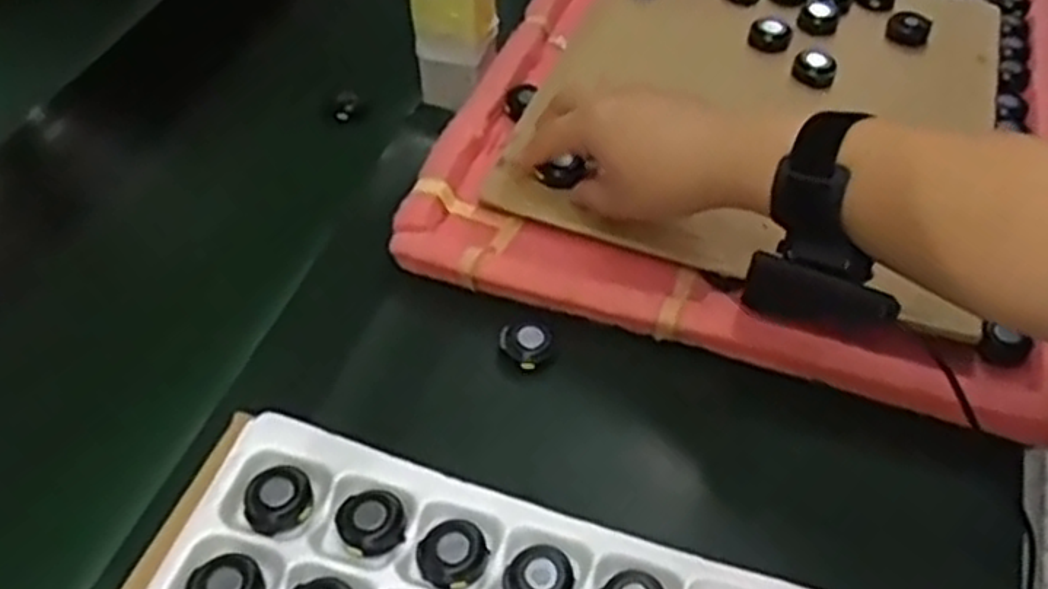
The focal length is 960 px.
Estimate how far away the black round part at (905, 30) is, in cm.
70.0
